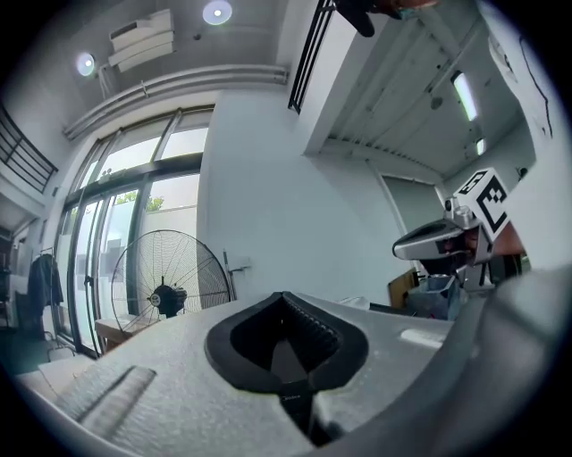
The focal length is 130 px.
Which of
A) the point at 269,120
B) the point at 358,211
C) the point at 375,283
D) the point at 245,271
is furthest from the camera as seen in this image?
the point at 269,120

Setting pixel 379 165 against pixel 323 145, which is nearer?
pixel 323 145

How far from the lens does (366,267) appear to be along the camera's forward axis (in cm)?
117.7

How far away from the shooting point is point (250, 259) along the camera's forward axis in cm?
101.7

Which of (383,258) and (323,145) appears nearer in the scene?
(383,258)

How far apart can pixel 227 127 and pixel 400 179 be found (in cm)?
318.3

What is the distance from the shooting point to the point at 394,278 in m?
1.198

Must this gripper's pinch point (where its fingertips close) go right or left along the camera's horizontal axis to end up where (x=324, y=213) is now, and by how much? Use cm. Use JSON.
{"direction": "right", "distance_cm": 40.8}

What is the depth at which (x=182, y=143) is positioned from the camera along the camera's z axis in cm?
179.8

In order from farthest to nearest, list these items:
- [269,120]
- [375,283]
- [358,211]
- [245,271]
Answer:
[269,120]
[358,211]
[375,283]
[245,271]

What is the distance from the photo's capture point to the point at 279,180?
52.41 inches

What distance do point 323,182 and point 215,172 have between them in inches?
45.12

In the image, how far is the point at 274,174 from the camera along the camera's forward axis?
1.351 metres

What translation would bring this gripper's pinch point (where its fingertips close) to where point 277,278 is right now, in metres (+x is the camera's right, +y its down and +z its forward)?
(-0.048, 0.354, 0.894)

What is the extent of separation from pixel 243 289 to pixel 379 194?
198.2 centimetres

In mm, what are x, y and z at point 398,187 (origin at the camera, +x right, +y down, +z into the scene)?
(2094, -686, 1967)

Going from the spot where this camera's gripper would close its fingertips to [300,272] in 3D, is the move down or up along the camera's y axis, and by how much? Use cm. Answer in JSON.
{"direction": "down", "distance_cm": 32.8}

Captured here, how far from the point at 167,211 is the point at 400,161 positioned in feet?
13.107

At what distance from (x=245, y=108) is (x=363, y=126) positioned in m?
1.874

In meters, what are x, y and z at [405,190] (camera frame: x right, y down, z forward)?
(2.331, -0.668, 2.008)

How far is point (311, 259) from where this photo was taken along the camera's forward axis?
1106 mm

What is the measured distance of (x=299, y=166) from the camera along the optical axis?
146.2cm

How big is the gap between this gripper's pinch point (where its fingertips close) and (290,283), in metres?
0.983

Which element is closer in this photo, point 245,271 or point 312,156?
point 245,271

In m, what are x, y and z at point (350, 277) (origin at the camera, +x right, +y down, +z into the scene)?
(0.621, 0.472, 1.112)

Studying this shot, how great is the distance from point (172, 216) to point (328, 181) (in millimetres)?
1881

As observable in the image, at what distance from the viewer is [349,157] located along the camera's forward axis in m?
1.757
